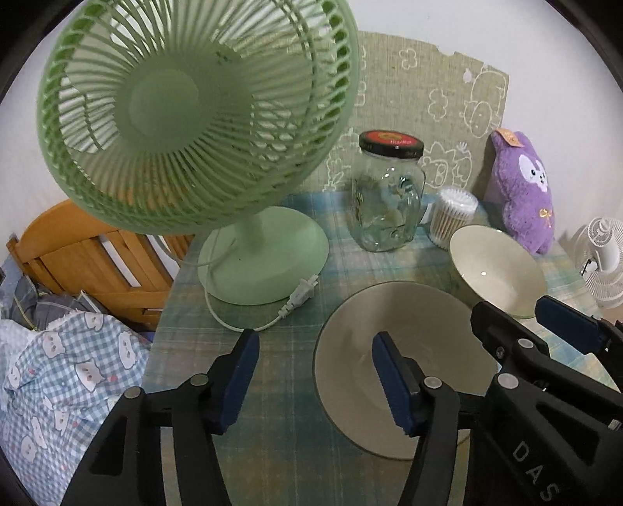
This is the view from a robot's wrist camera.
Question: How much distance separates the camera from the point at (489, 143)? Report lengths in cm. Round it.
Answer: about 29cm

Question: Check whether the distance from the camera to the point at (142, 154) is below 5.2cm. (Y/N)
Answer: N

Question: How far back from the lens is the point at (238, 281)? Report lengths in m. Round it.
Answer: about 0.25m

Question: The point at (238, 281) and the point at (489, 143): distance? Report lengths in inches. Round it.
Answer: about 18in

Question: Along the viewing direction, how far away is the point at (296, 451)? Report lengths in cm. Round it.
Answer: about 15cm

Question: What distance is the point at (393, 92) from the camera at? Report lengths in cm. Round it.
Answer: about 26cm

